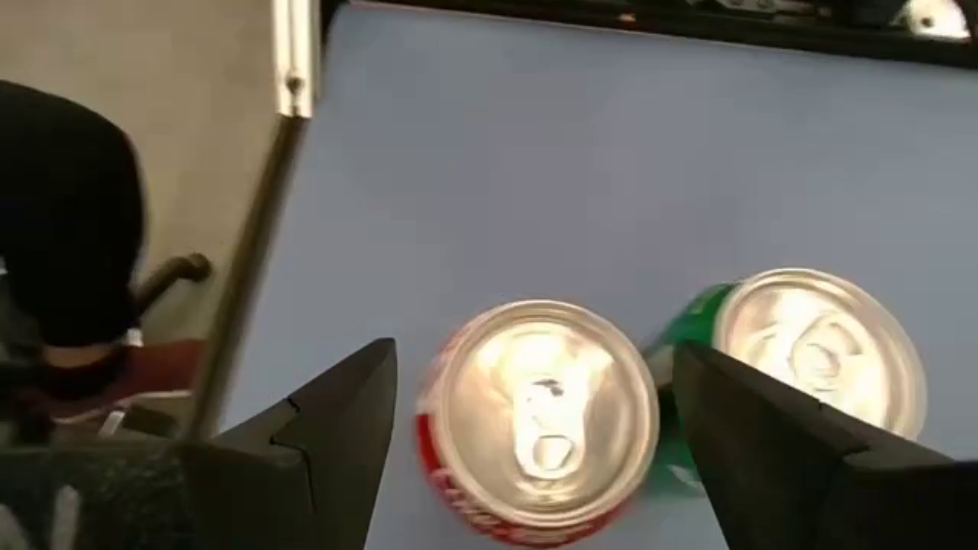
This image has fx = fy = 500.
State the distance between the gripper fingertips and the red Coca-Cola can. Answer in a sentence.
It's 1.2 cm.

